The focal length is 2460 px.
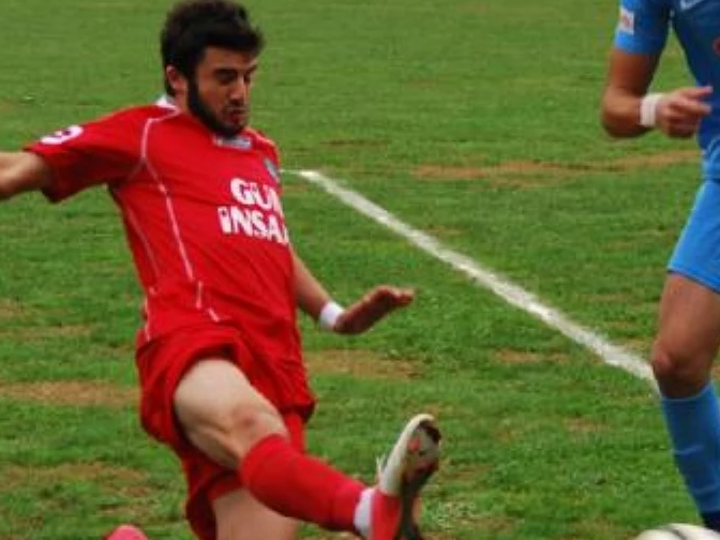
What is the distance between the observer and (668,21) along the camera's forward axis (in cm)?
656

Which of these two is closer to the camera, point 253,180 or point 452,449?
point 253,180

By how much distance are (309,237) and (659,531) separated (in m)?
7.62

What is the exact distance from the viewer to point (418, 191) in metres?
15.4

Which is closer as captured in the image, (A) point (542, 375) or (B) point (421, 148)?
(A) point (542, 375)

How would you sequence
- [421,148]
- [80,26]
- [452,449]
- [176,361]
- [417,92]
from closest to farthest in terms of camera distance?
[176,361]
[452,449]
[421,148]
[417,92]
[80,26]

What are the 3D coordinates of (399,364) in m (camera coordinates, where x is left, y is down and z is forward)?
(-0.16, 0.39, 10.10)

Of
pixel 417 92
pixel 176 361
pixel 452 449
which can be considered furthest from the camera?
pixel 417 92

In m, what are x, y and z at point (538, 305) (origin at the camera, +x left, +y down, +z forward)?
(-0.82, 0.17, 11.36)

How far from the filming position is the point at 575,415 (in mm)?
9048

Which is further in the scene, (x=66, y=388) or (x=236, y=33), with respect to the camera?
(x=66, y=388)

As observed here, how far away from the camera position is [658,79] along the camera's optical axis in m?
22.6

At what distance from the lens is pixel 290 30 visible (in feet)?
98.5

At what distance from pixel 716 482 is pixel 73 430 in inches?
113

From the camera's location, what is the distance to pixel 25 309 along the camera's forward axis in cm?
1142

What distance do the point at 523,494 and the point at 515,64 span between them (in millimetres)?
17505

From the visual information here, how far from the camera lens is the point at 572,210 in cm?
1450

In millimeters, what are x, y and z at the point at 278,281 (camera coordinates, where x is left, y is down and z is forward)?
(217, 30, 6511)

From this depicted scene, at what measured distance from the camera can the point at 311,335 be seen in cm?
1077

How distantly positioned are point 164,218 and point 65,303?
5.16m

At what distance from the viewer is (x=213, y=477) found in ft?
20.7

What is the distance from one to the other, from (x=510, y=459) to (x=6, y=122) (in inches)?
450

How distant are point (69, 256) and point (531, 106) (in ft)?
28.0
